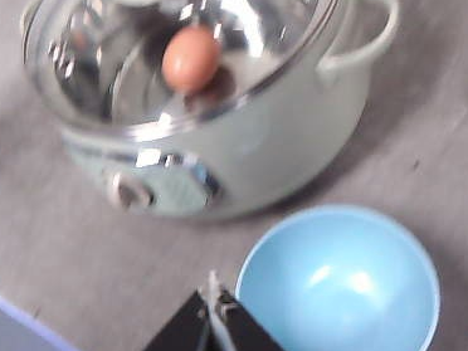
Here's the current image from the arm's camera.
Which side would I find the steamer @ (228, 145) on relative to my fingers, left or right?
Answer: right
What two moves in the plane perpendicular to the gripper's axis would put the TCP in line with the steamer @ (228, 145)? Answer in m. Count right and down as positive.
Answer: (+0.010, +0.028)
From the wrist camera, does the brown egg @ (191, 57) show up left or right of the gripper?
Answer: left
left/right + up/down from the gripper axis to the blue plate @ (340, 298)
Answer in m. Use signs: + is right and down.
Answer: (+0.087, +0.134)
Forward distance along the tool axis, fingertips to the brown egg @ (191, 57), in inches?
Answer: 13.0
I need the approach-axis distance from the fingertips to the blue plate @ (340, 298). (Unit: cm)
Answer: 21.7
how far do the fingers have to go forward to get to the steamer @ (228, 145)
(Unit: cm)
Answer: 22.7
